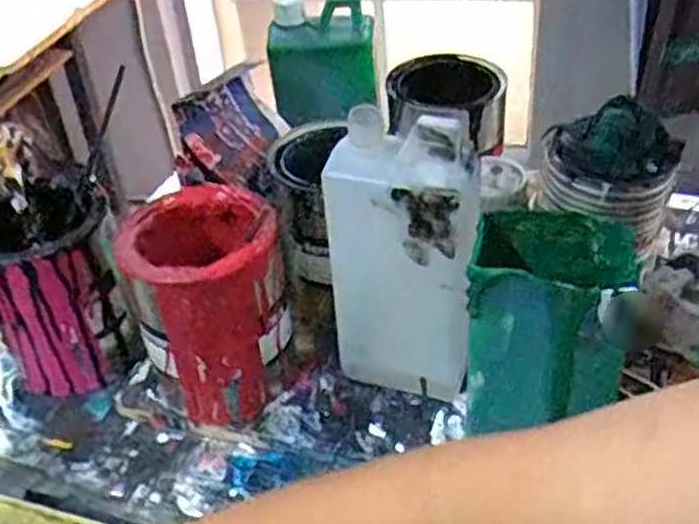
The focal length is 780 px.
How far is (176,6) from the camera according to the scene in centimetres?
204.6

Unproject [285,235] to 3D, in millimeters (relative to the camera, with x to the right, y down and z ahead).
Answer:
(-51, -22, 638)

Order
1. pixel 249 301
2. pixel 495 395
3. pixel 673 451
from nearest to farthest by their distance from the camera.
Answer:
pixel 673 451 < pixel 495 395 < pixel 249 301

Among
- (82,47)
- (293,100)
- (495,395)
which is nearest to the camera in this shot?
(495,395)

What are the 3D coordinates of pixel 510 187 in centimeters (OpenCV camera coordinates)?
(13.6, -6.3, 65.0)

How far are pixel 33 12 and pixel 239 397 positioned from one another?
4.919 ft

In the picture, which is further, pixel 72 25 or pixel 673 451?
pixel 72 25

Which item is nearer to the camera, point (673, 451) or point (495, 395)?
point (673, 451)

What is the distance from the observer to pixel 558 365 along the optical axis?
0.45m

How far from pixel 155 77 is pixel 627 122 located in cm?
179.5

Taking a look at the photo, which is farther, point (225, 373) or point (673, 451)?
point (225, 373)

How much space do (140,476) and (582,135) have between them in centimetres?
42.5

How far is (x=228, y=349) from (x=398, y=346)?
123mm

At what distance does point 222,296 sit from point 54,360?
18.6 cm

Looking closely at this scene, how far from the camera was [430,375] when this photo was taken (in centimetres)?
58.4

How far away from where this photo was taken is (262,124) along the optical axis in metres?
0.66

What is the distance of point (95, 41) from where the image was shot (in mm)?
2094

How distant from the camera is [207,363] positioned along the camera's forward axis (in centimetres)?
55.9

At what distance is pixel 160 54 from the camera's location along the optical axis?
6.990 feet

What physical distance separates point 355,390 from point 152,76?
5.785 feet

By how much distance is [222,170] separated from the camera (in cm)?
62.8

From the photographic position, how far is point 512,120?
2.30 metres

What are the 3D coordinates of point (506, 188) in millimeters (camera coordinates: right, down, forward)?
(133, -62, 651)
